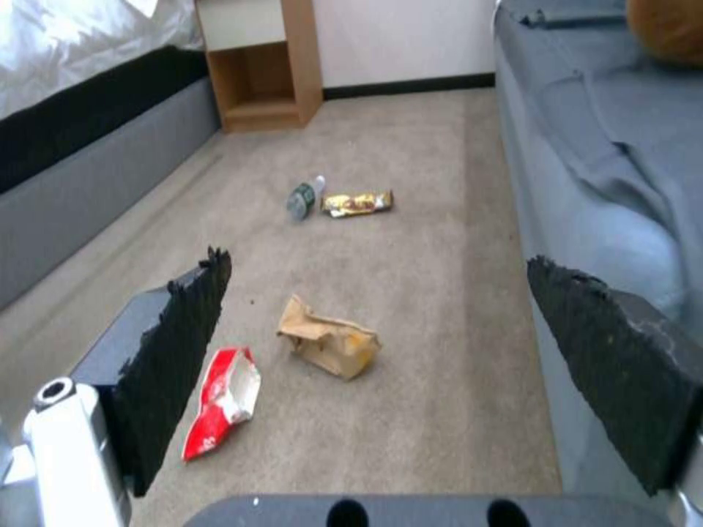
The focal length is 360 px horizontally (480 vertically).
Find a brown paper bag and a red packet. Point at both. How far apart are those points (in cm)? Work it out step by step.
Brown paper bag: at (340, 346), depth ~ 59.7 cm
Red packet: at (233, 378), depth ~ 58.0 cm
Difference in the image plane ~ 17.8 cm
Depth difference = 59.7 - 58.0 = 1.7 cm
Total distance = sqrt(difference in the image plane**2 + depth difference**2) = sqrt(17.8**2 + 1.7**2) = 17.9 cm
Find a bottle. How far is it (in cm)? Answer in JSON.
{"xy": [301, 200], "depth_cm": 99.9}
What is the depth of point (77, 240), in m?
1.064
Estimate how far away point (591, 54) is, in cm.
58.8
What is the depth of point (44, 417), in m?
0.063
